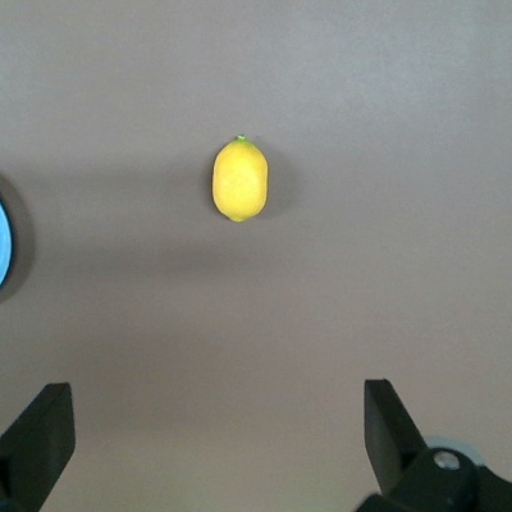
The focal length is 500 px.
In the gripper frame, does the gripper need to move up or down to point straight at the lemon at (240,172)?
Shift up.
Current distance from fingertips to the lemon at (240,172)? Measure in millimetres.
Distance is 362 millimetres.
